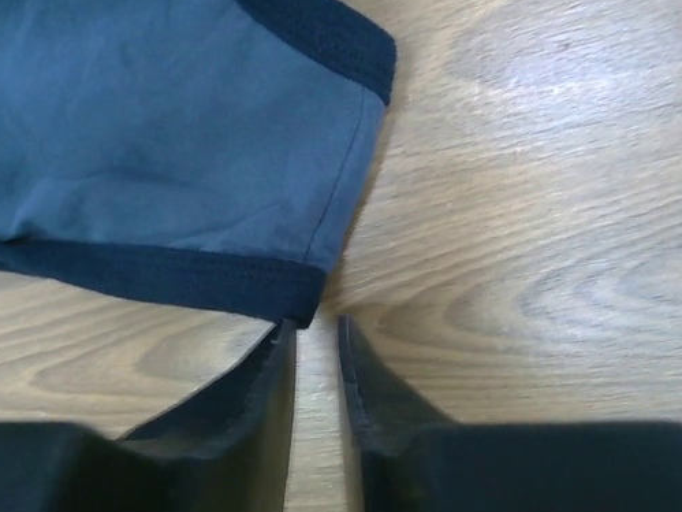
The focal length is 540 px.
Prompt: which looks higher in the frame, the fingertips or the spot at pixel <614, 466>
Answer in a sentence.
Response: In the frame, the fingertips appear higher than the spot at pixel <614, 466>.

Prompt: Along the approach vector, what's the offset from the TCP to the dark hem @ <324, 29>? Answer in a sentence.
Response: Depth-wise, along the approach, the dark hem @ <324, 29> lies in front of the fingers by 6.5 cm.

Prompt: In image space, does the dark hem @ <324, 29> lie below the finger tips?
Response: No.

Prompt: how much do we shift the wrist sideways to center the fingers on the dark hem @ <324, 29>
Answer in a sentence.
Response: The side offset from the fingertips to the dark hem @ <324, 29> works out to 0.3 cm to the right.

